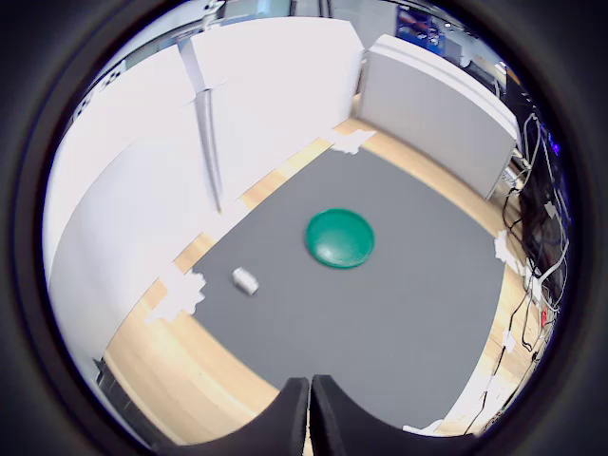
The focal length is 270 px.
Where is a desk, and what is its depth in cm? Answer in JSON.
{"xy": [191, 371], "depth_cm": 22.7}
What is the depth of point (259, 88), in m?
0.256
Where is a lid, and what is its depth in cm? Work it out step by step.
Location: (341, 238)
Edge pixels: (306, 238), (375, 238)
Size in pixels = 375 - 306 = 69 px
Real size ~ 8.6 cm
Distance = focal length * real size / size in pixels = 270 * 8.6 / 69 = 33.7 cm
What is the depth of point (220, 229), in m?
0.334
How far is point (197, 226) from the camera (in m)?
0.314
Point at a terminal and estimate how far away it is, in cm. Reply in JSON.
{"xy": [245, 281], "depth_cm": 27.6}
